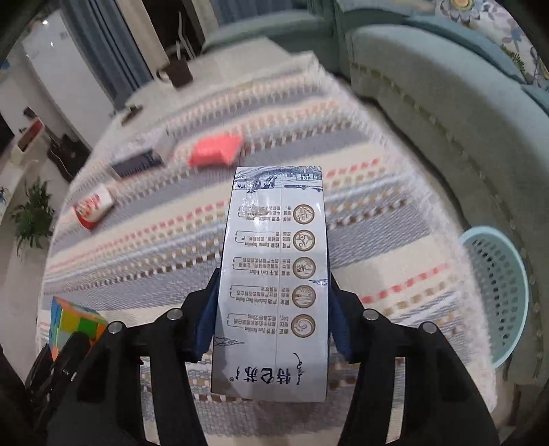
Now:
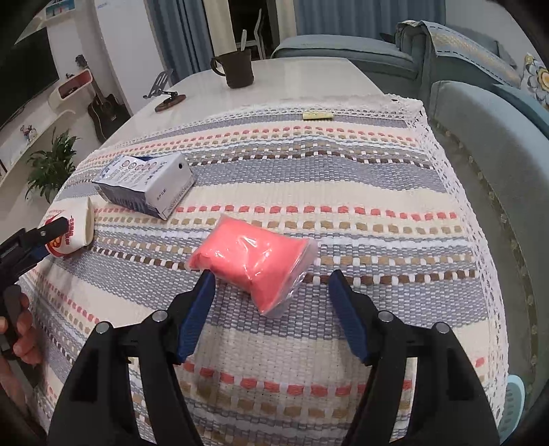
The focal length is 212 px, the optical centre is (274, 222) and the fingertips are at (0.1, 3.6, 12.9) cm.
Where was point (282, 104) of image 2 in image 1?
[218, 86]
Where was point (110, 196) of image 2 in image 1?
[122, 170]
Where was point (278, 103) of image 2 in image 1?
[215, 86]
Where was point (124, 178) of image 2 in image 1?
[132, 151]
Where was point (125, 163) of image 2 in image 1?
[126, 148]
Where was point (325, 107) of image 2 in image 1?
[247, 78]
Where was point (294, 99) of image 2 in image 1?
[226, 80]
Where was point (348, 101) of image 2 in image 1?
[261, 69]
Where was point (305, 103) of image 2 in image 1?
[234, 80]
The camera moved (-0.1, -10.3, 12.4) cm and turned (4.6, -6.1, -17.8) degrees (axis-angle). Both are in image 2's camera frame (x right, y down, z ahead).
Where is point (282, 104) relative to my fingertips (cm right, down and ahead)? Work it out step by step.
In image 1: (218, 86)
Lens distortion: too large to triangulate
Depth ≈ 27.7 cm
Right of the camera ≈ 1.2 cm
Down from the camera ≈ -17.4 cm
Offset = (right, down, depth) − fingertips = (1.2, -17.4, 27.7) − (0.1, 3.6, 12.9) = (1.1, -21.0, 14.8) cm
Between the fingers? no
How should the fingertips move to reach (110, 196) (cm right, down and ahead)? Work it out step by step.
In image 1: (122, 170)
Lens distortion: noticeable, but triangulation still works here
With the camera's turn undone = (122, 170) rotated by (-4.6, 6.1, 17.8) degrees = (175, 153)
Shift in x = 175 − 110 = 65 px
Pixels from centre = 175 − 274 = -99 px
Depth = (focal length × move right − pixels from centre × move ahead) ÷ shift = (212 × (-0.1) − (-99) × 12.4) ÷ 65 = (-21.2 − (-1227.6)) ÷ 65 = 1206.4 ÷ 65 = 18.6 cm
Right of the camera ≈ -18.5 cm
Down from the camera ≈ -3.0 cm
Offset = (right, down, depth) − fingertips = (-18.5, -3.0, 18.6) − (0.1, 3.6, 12.9) = (-18.6, -6.6, 5.7) cm
Between the fingers? no
